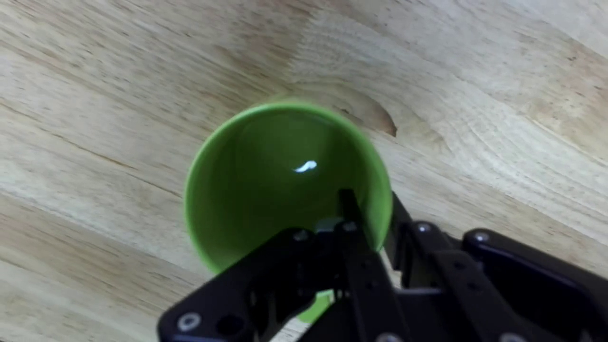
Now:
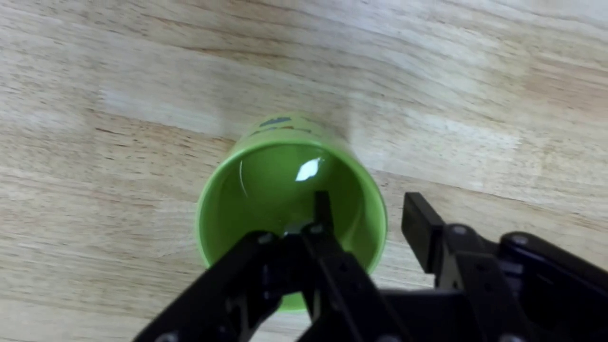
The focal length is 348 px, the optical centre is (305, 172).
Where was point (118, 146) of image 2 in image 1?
out of view
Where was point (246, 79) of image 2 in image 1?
out of view
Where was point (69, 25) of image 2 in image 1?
out of view
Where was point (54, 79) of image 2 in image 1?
out of view
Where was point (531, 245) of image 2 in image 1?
on the gripper
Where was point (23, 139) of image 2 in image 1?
out of view
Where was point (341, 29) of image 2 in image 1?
out of view
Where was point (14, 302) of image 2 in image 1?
[101, 97]
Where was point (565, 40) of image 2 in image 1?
out of view
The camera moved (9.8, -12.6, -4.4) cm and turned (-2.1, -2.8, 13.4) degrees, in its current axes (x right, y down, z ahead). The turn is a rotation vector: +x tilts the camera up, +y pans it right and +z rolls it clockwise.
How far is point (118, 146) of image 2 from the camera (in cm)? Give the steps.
In image 1: out of view, so can't triangulate
Estimated depth ~ 23.5 cm
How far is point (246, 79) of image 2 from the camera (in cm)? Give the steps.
In image 1: out of view, so can't triangulate
Estimated depth ~ 22.5 cm
